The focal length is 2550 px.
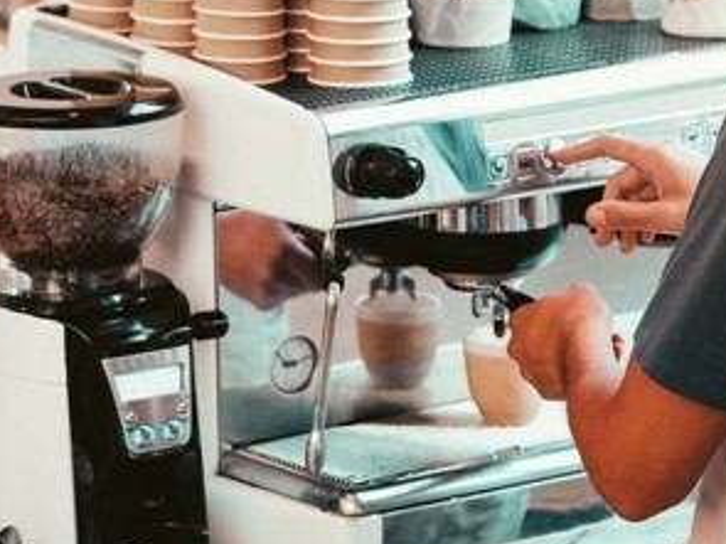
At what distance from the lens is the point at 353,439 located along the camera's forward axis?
2.70 meters

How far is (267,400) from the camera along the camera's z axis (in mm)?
2685

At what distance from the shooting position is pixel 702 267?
75.4 inches

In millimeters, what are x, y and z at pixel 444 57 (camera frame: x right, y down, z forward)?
(88, -232, 2764)

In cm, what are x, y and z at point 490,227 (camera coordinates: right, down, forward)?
(13, -4, 259)

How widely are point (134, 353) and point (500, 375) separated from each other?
1.47ft

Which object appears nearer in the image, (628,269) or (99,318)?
(99,318)

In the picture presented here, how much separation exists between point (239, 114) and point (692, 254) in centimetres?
73

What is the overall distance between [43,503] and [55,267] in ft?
0.77

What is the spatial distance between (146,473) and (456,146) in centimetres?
45

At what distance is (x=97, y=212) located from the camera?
2.50 metres

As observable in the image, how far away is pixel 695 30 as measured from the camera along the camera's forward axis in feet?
9.44

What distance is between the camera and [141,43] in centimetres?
272

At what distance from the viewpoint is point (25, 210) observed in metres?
2.50

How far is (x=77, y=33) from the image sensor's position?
2.78m

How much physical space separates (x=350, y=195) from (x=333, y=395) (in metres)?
0.39

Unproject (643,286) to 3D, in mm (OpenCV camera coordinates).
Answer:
(325, 17, 2966)

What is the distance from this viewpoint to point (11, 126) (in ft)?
8.09

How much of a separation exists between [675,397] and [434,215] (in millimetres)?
667
